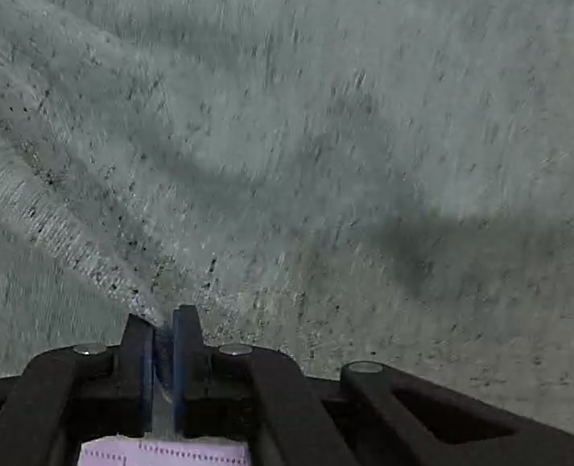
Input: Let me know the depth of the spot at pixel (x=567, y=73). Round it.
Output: It's roughly 9 inches from the lens.
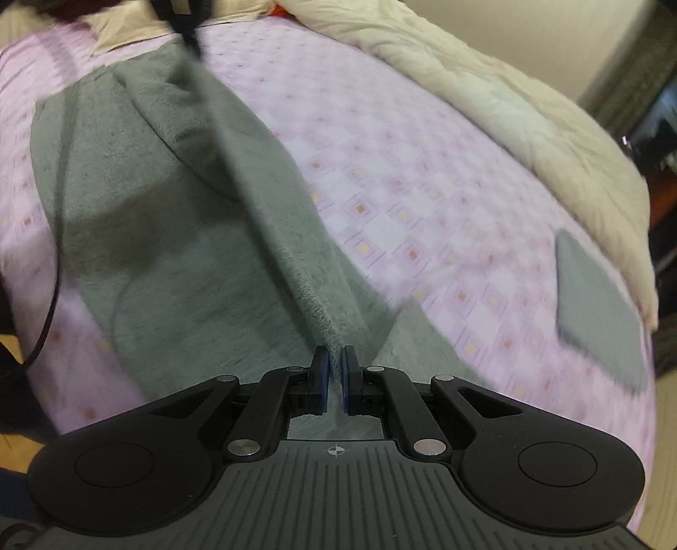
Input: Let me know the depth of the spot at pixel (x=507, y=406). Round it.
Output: It's roughly 3 inches from the lens.
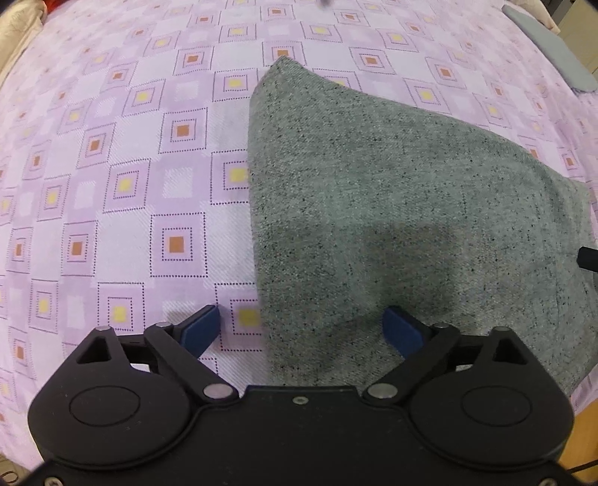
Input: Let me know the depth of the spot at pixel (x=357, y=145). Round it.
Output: It's roughly 6 inches from the lens.
